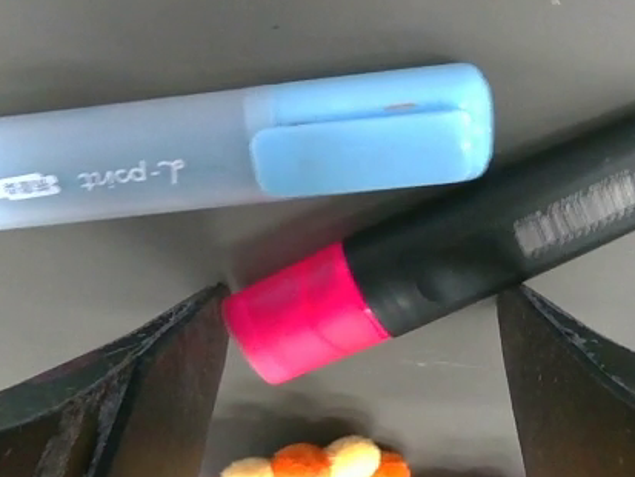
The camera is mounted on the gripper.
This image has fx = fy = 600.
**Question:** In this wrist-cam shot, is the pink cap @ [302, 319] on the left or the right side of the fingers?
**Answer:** left

